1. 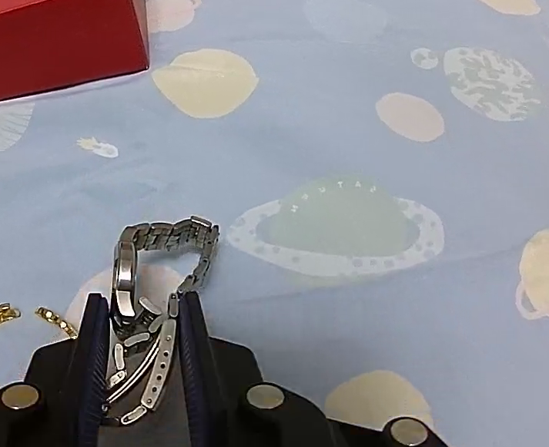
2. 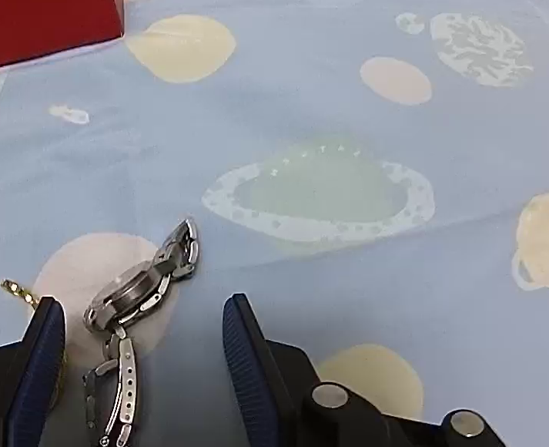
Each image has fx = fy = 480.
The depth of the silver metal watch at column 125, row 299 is 13.2 cm.
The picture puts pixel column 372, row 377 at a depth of 12.6 cm.
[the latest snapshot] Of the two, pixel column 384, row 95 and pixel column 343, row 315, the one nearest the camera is pixel column 343, row 315.
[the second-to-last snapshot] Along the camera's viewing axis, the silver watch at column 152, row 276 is 15.3 cm out.
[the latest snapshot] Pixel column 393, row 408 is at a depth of 12.2 cm.
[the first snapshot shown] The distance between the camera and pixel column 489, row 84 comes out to 20.3 cm.
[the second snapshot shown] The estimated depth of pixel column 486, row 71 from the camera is 18.5 cm.
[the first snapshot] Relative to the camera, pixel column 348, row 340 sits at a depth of 14.4 cm.
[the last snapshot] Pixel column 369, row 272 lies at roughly 14.1 cm from the camera.
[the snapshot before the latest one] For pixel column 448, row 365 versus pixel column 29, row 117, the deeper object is pixel column 29, row 117.
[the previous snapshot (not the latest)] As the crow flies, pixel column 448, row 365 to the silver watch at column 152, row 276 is 10.2 cm.
